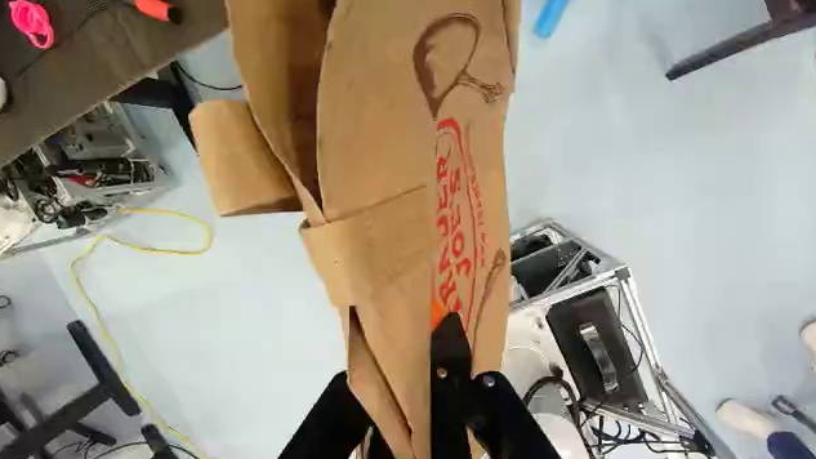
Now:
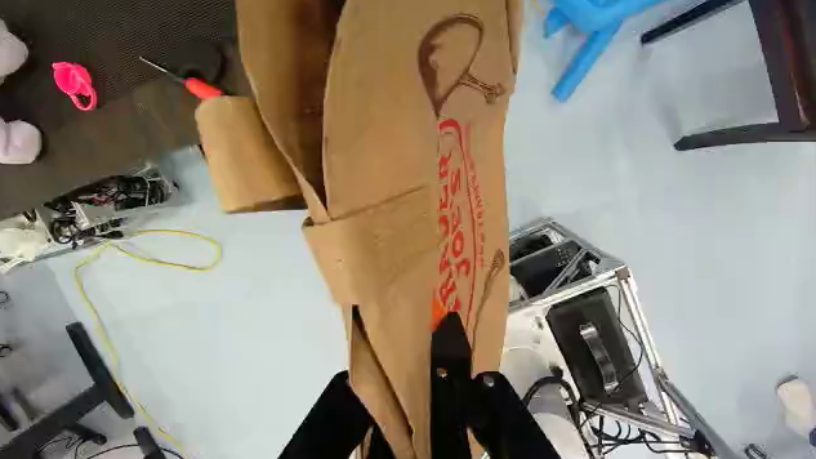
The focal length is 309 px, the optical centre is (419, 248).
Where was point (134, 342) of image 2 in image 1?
[135, 336]
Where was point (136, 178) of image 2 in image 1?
[120, 159]
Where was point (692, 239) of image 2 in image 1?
[696, 174]
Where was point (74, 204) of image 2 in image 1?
[54, 179]
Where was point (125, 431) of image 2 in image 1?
[133, 429]
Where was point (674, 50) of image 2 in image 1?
out of view
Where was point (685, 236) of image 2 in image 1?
[687, 172]
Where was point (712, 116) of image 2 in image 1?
[703, 40]
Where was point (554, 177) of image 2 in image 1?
[544, 121]
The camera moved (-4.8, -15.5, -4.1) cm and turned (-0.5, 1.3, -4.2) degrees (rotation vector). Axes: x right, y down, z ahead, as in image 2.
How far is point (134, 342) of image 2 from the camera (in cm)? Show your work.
Same point in image 1: (135, 336)
Lens distortion: small
Corrected for the turn = (135, 336) rotated by (0.5, -1.3, 4.2) degrees = (117, 313)
Disparity in y = 313 - 342 = -29 px
Pixels from centre = 313 - 248 = 65 px
Depth = (focal length * move down - pixels from centre * move ahead) / disparity = (309 * (-15.5) - 65 * (-4.1)) / (-29) = (-4789.5 - (-266.5)) / (-29) = -4523 / (-29) = 156.0 cm
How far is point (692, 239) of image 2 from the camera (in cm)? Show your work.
Same point in image 1: (696, 174)
Lens distortion: small
Corrected for the turn = (696, 174) rotated by (0.5, -1.3, 4.2) degrees = (689, 193)
Disparity in y = 193 - 239 = -46 px
Pixels from centre = 193 - 248 = -55 px
Depth = (focal length * move down - pixels from centre * move ahead) / disparity = (309 * (-15.5) - (-55) * (-4.1)) / (-46) = (-4789.5 - 225.5) / (-46) = -5015 / (-46) = 109.0 cm
